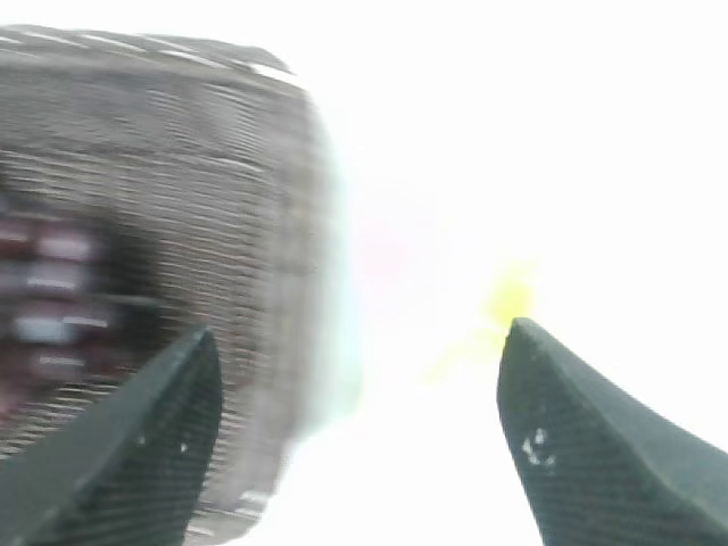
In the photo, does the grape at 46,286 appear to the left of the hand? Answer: Yes.
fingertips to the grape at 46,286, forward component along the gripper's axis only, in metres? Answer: Roughly 0.15 metres.
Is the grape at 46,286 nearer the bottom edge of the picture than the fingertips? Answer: No.
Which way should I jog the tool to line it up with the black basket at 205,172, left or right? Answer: Left.
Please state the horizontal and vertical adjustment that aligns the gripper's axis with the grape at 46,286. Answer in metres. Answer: Left 0.15 metres and down 0.06 metres.
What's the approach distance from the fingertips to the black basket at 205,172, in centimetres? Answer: Roughly 19 centimetres.
